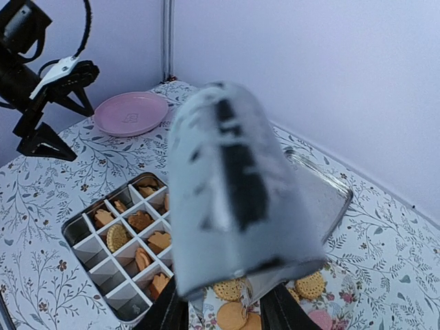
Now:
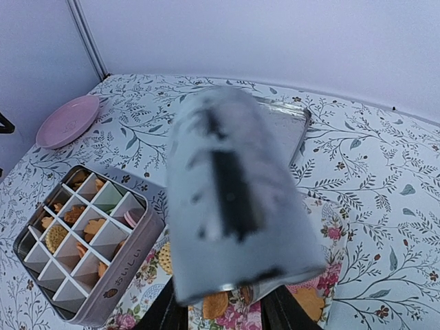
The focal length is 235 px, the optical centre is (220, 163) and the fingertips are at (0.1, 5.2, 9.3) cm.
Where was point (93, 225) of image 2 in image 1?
[159, 238]
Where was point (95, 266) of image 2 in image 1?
[153, 275]
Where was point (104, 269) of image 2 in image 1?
[164, 281]
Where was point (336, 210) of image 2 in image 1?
[354, 281]
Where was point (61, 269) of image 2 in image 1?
[121, 270]
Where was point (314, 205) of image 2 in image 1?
[340, 273]
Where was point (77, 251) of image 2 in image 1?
[135, 255]
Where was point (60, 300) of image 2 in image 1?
[113, 299]
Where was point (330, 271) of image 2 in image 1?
[338, 325]
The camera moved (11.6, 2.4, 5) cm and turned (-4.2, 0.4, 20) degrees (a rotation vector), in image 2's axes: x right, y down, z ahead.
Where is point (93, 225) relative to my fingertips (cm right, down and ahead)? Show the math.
Same point in image 1: (159, 238)
Lens distortion: too large to triangulate
Depth by eye ≈ 27.5 cm
Right of the camera ≈ -17.0 cm
Down from the camera ≈ 8.4 cm
From the fingertips = (right, down, depth) - fingertips = (-17.0, 8.4, 27.5) - (0.1, 5.2, 9.3) = (-17.1, 3.2, 18.2) cm
Would the fingertips close on that exact spot? no
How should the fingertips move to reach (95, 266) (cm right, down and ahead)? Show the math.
Same point in image 1: (153, 275)
Lens distortion: too large to triangulate
Depth by eye ≈ 24.0 cm
Right of the camera ≈ -15.3 cm
Down from the camera ≈ 12.6 cm
From the fingertips = (right, down, depth) - fingertips = (-15.3, 12.6, 24.0) - (0.1, 5.2, 9.3) = (-15.4, 7.4, 14.7) cm
Would the fingertips close on that exact spot? no
